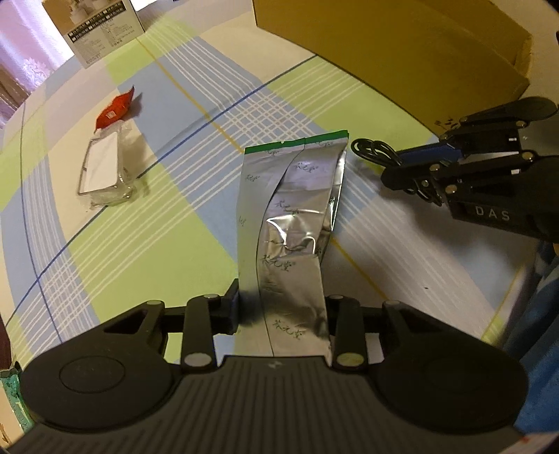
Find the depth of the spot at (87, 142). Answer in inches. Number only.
10.4
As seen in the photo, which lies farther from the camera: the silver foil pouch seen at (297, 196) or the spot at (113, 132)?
spot at (113, 132)
